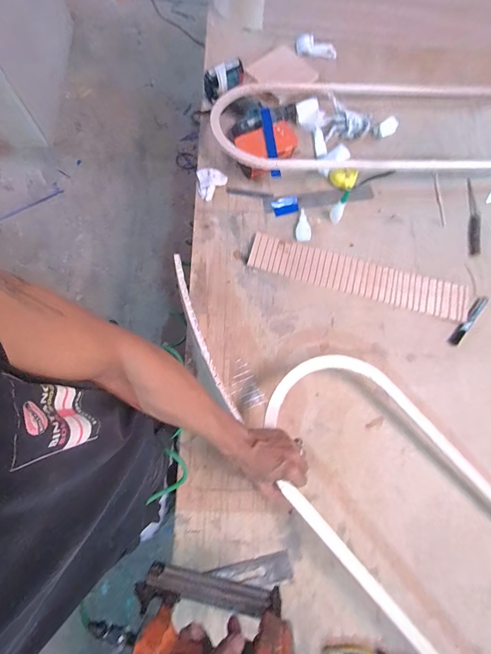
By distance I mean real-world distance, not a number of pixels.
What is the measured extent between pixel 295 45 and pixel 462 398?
105.9 centimetres

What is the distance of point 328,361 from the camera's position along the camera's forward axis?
2.032 ft

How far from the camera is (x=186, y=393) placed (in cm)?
41.8

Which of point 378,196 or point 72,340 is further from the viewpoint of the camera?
point 378,196

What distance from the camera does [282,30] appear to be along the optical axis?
37.32 inches

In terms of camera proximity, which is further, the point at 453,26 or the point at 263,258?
the point at 453,26

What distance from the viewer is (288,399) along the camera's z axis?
2.203 ft

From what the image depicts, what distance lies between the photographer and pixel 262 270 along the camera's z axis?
2.462 feet

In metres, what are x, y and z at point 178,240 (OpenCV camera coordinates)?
(-0.348, -0.447, 1.648)

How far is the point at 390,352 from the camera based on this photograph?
2.351ft

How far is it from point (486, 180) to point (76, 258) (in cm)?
165.1

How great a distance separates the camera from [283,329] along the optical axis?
0.720 meters

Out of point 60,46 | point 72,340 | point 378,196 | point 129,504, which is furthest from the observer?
point 60,46

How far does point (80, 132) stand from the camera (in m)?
1.668

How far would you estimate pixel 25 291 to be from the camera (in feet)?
0.825

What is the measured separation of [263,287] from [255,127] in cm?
41.1

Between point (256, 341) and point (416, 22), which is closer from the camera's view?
point (256, 341)

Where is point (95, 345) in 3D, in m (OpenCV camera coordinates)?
(-0.142, 0.018, 0.295)

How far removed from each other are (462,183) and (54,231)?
1.744 meters

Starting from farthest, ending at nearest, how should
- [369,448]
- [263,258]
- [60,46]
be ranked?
[60,46], [263,258], [369,448]

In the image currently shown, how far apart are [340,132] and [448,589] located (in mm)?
1024

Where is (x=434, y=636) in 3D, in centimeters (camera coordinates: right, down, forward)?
(31.3, 51.7, 53.7)

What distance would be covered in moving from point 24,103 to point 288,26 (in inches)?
54.30
